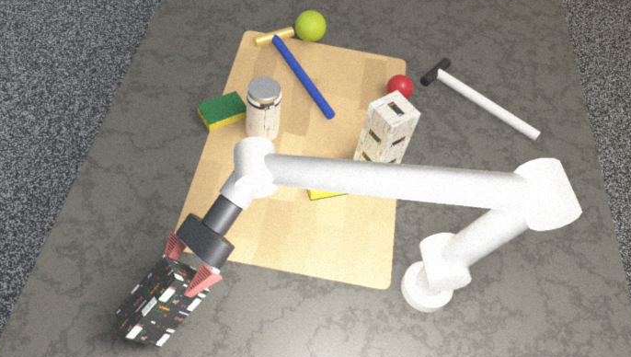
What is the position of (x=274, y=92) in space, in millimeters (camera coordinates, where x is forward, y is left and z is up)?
(1095, 86, 181)

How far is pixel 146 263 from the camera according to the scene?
1.009 metres

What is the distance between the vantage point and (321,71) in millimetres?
1359

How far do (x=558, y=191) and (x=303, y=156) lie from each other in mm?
391

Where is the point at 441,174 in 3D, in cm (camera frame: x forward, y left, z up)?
(79.4, -19.0, 0.6)

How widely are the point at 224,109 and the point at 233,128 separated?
4.8cm

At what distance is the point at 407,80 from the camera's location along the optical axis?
1282 mm

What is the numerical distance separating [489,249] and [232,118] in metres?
0.651

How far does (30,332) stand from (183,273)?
0.301 meters

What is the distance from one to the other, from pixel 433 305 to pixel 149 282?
52.1 centimetres

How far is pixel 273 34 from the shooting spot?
1380 mm

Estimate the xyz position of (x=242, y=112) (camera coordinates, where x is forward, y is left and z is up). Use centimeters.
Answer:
(121.7, 17.1, 15.4)

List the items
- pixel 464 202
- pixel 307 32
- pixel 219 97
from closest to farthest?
pixel 464 202, pixel 219 97, pixel 307 32

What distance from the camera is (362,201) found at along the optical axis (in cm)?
114.5

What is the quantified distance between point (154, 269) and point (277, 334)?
0.255 meters

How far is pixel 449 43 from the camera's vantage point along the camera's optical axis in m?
1.481

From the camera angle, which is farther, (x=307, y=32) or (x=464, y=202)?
(x=307, y=32)

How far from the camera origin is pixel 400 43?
145.8 centimetres

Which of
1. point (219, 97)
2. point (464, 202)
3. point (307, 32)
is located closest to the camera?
point (464, 202)

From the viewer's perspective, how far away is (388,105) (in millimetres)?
1022

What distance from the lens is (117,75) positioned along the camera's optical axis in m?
2.313
